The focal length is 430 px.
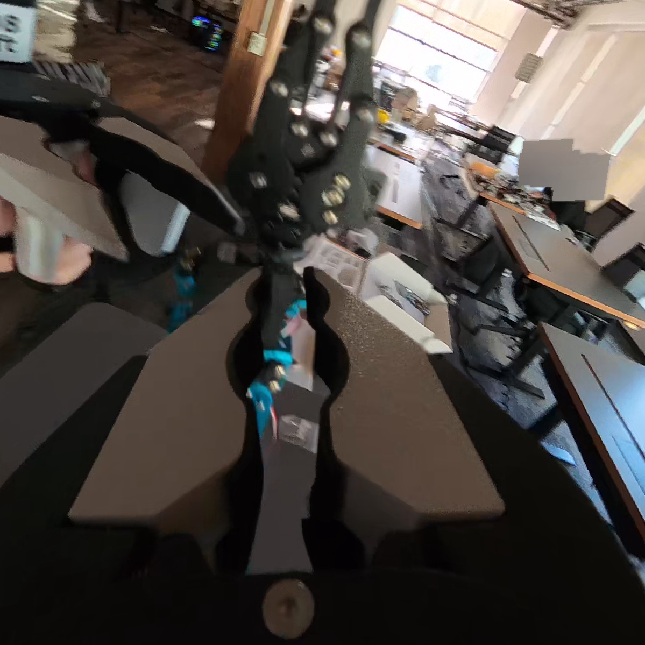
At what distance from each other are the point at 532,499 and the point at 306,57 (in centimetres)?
13.5

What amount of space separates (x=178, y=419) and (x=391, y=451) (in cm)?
3.8

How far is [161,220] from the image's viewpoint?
216mm

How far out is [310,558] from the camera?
44.8 cm

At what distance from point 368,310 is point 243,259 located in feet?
0.266

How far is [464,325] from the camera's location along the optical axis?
3.333m

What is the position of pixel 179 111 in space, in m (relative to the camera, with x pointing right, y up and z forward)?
(-1.619, 2.359, 4.633)

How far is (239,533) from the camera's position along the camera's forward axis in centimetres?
42.6

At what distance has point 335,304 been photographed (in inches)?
4.42

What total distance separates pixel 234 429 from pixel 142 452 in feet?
0.052

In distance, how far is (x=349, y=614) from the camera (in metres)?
0.051

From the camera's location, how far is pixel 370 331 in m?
0.103

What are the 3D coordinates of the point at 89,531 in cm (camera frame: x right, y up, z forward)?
(-3.4, -3.0, 6.1)

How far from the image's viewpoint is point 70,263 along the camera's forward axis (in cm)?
21.8
